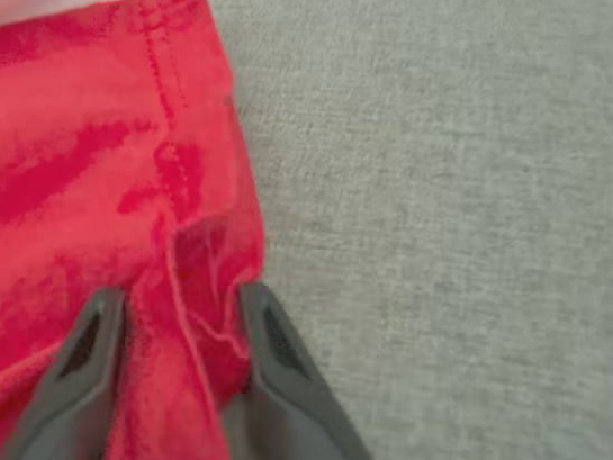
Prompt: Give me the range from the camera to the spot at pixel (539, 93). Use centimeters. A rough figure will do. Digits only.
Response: 15

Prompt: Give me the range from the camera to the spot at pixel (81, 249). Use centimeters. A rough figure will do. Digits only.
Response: 9

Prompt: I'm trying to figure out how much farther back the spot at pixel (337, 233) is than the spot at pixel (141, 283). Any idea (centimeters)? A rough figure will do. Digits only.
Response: 2

